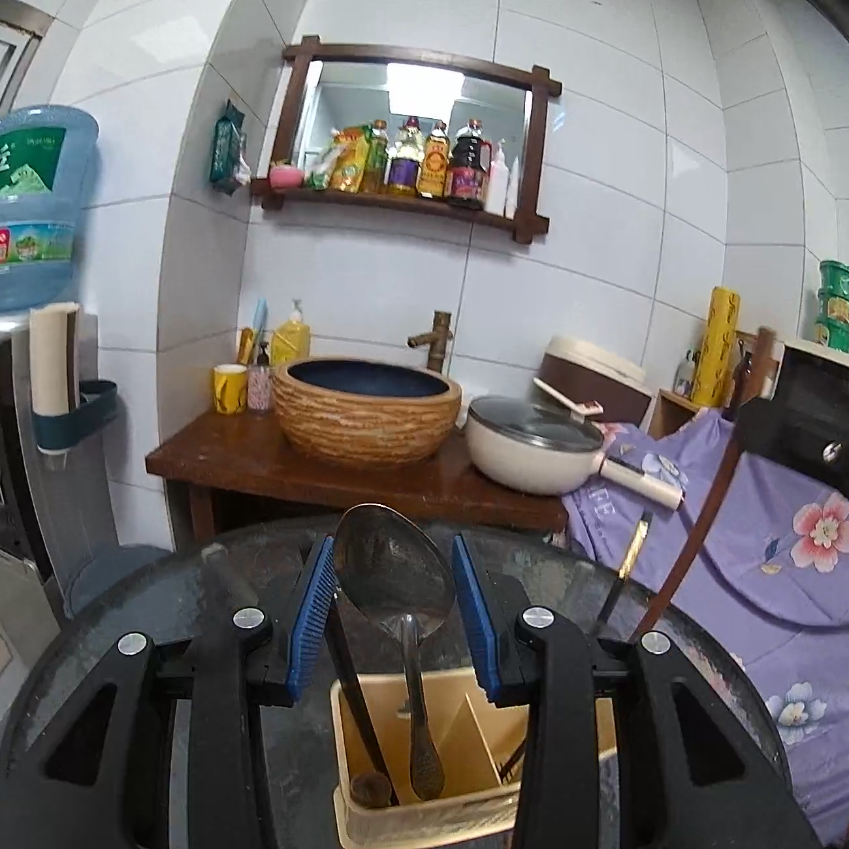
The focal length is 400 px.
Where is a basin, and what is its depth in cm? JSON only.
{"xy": [368, 409], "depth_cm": 64.8}
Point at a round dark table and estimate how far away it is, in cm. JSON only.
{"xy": [168, 588], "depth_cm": 37.4}
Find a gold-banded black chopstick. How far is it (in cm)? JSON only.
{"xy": [625, 569], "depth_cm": 18.8}
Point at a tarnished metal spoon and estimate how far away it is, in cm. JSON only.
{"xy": [397, 575], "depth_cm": 12.4}
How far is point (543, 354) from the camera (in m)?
1.048
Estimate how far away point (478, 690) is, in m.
0.180
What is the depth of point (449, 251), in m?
0.956
